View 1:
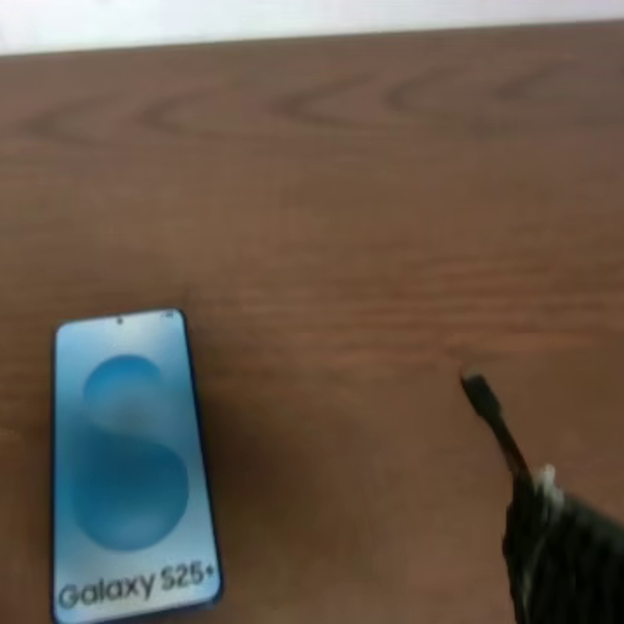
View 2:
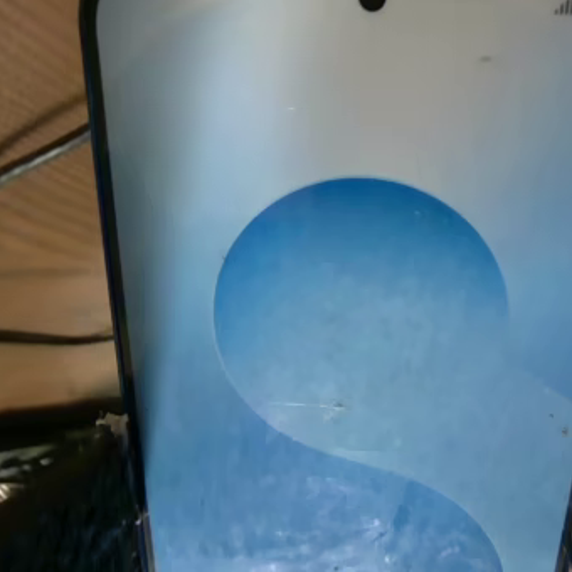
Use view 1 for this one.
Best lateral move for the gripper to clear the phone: right.
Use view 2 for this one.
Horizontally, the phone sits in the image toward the right.
